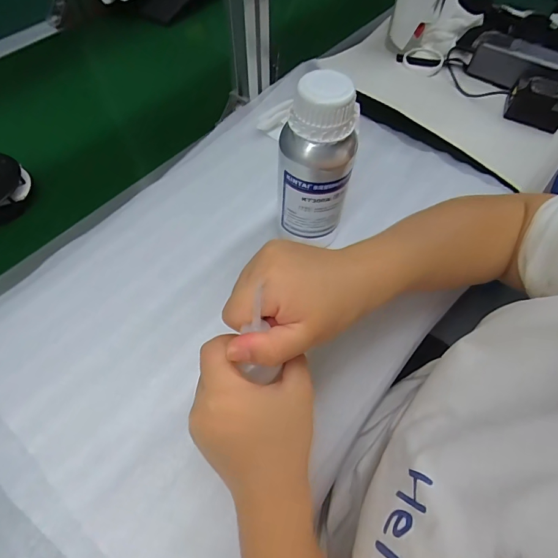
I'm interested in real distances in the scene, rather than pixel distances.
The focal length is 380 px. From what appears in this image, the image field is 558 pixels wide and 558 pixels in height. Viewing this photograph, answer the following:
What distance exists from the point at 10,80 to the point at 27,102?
0.141 feet

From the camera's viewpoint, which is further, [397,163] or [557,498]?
[397,163]

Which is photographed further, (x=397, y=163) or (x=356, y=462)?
(x=397, y=163)

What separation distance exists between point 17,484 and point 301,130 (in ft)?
1.229

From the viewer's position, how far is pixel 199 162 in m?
0.472

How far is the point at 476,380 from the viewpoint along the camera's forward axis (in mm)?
264

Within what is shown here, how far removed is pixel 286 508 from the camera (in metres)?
0.234

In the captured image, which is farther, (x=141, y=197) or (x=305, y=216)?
(x=141, y=197)

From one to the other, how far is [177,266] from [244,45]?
0.293 meters

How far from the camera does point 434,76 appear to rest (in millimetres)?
623

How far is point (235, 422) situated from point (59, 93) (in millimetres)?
821

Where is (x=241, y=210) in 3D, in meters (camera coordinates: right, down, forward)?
(-0.046, -0.083, 0.456)

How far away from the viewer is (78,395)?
341mm

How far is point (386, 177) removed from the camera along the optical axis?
0.509 meters

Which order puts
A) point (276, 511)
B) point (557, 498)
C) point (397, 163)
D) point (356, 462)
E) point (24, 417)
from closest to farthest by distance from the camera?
point (557, 498)
point (276, 511)
point (24, 417)
point (356, 462)
point (397, 163)

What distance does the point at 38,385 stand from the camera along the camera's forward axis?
0.341 m

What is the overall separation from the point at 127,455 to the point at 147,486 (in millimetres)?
31

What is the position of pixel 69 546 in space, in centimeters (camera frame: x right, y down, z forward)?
(-16.3, 20.9, 29.4)

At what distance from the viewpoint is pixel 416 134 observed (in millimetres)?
520

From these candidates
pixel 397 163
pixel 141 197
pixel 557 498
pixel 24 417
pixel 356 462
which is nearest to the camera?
pixel 557 498

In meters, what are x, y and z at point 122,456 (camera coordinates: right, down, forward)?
(-0.133, 0.151, 0.321)

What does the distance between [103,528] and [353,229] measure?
0.416 m

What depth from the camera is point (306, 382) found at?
25.5 cm
